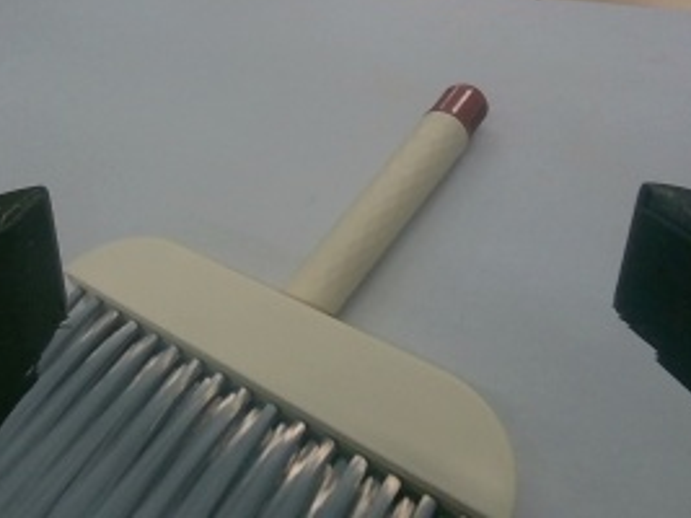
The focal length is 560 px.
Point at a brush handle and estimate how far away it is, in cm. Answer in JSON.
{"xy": [329, 278], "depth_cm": 20.0}
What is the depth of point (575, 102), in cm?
27.9
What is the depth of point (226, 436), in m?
0.172
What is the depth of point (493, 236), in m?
0.219
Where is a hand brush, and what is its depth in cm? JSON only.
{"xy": [218, 405], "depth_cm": 18.0}
